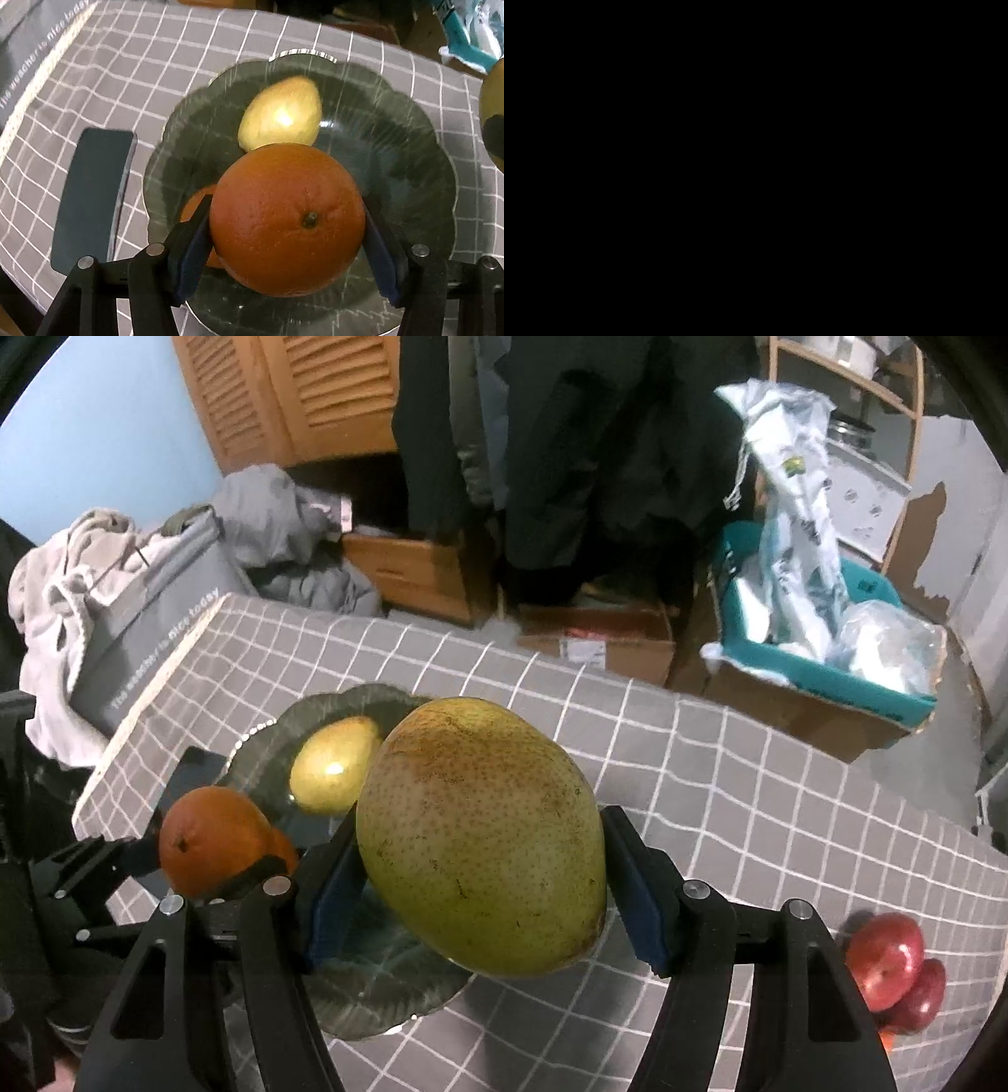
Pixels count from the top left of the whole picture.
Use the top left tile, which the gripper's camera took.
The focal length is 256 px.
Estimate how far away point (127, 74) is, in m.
0.26
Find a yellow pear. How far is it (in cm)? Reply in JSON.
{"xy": [282, 114], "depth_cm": 18.8}
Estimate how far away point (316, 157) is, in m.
0.10
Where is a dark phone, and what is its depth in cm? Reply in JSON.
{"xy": [92, 193], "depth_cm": 18.5}
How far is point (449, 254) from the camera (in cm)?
14.3
